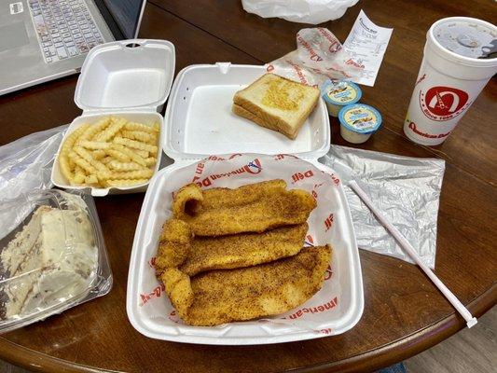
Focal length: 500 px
> Depth reading at the foam bowl of fries at [109, 153]? [inches]
It's 23.3 inches away.
> How far into the scene is the styrofoam hinged lid at [224, 128], counting from the camera? [inches]
The camera is 26.7 inches from the styrofoam hinged lid at [224, 128].
> Camera-to-fried fish fillet at [247, 288] range? [inches]
19.2 inches or so.
